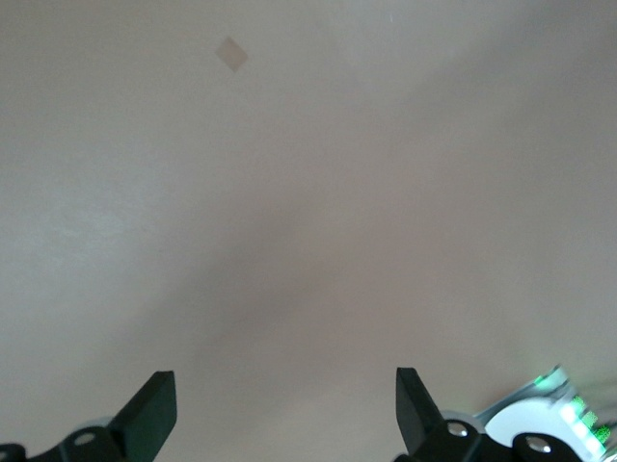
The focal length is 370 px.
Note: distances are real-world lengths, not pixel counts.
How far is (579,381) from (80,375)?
765 millimetres

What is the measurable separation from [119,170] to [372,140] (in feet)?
0.986

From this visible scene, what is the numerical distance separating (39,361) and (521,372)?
712 mm

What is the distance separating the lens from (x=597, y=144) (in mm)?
462

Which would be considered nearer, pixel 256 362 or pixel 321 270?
pixel 321 270

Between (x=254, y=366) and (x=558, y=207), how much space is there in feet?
1.546

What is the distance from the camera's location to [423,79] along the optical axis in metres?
0.423

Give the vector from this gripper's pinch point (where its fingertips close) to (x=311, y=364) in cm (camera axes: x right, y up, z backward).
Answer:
(1.1, -12.8, -38.3)

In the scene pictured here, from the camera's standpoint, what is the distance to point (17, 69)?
1.290 feet

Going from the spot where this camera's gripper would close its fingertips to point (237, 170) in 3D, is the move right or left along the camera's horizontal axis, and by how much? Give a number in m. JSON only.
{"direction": "left", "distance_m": 0.078}

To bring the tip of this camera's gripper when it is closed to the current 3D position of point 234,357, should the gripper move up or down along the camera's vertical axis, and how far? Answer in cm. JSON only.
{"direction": "down", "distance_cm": 11.4}

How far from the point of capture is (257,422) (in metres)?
0.578

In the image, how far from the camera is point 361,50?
409 millimetres

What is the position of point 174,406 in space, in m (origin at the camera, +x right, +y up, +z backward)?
(-0.056, -0.070, -0.151)

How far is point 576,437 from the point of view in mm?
537

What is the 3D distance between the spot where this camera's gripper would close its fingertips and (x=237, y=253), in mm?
330

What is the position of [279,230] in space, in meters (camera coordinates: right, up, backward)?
(-0.041, 0.006, -0.474)

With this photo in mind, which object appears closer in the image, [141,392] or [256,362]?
[141,392]

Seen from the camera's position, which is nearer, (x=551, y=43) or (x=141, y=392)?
(x=141, y=392)

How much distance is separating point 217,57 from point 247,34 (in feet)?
0.132

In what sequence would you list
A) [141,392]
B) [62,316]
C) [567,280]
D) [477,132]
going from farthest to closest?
[567,280] → [62,316] → [477,132] → [141,392]

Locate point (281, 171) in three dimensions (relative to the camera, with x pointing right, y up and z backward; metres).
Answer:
(-0.037, 0.076, -0.449)

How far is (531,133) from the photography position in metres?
0.452

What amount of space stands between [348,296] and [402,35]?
32.6 centimetres

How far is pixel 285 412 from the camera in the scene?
57.5 cm

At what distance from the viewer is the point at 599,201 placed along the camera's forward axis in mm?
489

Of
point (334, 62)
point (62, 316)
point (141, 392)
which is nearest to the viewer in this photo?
point (141, 392)
